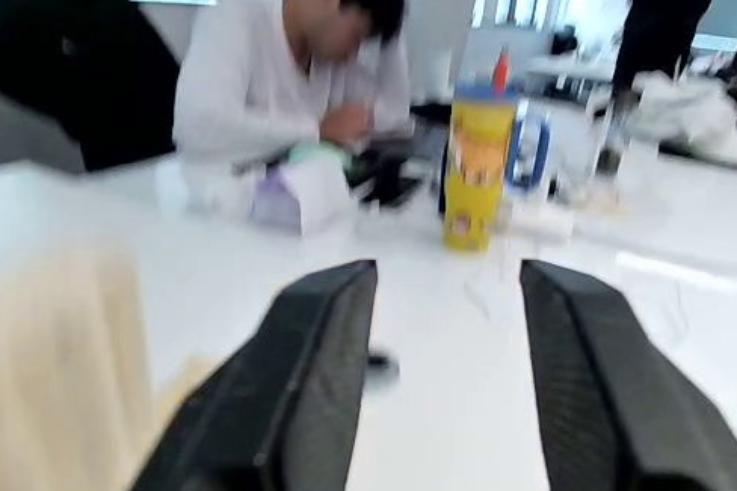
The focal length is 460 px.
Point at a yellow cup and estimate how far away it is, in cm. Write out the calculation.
Location: (482, 118)
Opposite edges: (464, 249), (487, 93)
Size in pixels = √((487 − 464)² + (249 − 93)²) = 158 px
Real size ≈ 20.3 cm
Distance from the camera = focal length × real size / size in pixels = 460 × 20.3 / 158 = 59.1 cm
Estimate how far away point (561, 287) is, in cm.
7.5
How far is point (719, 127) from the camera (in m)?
1.257
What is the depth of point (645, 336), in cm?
6.5
